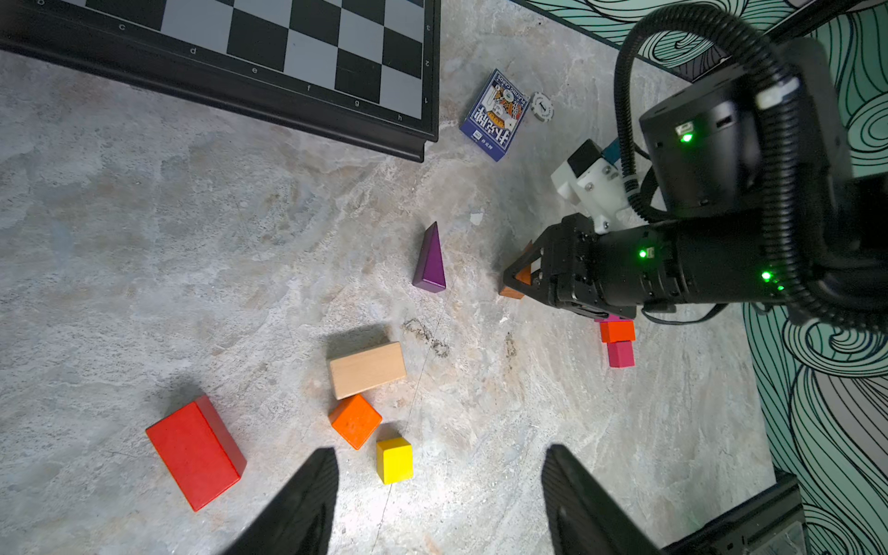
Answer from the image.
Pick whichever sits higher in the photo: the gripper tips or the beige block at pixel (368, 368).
The beige block at pixel (368, 368)
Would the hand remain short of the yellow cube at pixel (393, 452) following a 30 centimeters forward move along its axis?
No
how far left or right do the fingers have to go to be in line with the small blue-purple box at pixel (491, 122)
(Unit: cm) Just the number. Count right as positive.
6.2
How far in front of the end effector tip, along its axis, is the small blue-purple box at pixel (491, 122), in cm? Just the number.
33.4
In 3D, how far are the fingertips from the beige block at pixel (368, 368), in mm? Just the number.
167
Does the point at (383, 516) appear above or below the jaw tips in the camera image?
Below
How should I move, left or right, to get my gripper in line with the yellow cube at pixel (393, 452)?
left
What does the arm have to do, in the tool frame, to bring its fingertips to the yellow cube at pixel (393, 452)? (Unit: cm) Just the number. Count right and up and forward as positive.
(-3.6, -14.2, 10.6)
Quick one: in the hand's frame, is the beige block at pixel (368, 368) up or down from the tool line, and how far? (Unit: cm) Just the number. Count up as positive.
-8.4
